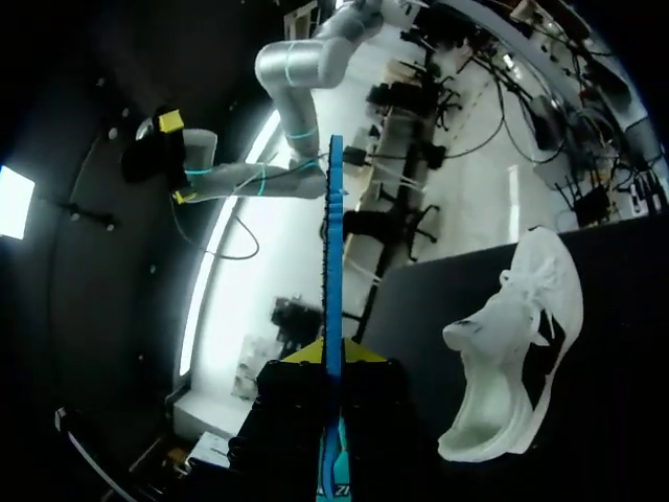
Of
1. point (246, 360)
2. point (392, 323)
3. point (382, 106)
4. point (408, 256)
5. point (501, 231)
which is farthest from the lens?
point (382, 106)

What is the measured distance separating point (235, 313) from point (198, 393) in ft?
6.080

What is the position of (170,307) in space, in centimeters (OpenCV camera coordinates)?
(-262.9, 82.3, 275.0)

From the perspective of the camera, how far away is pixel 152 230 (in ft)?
7.156

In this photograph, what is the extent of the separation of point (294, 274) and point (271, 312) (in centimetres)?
64.4

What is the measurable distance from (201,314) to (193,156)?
3.394 metres

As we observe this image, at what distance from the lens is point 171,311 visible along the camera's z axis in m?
2.764

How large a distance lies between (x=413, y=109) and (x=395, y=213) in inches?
82.27

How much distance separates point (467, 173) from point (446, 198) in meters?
0.385

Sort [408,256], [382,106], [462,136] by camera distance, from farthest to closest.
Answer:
[382,106] → [408,256] → [462,136]

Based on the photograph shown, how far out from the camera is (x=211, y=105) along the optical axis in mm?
2350

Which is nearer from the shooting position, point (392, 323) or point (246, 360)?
point (392, 323)

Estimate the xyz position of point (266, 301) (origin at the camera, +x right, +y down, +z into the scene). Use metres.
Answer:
(-1.013, 0.662, 3.083)

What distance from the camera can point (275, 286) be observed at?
3.117 m

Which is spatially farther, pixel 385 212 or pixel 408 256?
pixel 408 256

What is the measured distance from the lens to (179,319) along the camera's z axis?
285.5 centimetres

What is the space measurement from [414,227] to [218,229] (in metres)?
2.495

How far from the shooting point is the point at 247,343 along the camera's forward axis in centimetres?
293.9

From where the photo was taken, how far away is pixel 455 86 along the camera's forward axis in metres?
2.242

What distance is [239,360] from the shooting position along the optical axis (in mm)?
2953

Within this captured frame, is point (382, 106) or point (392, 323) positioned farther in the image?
point (382, 106)

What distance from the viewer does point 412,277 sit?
2.121 feet

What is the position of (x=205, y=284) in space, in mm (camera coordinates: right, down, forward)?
(-1861, 408, 2762)
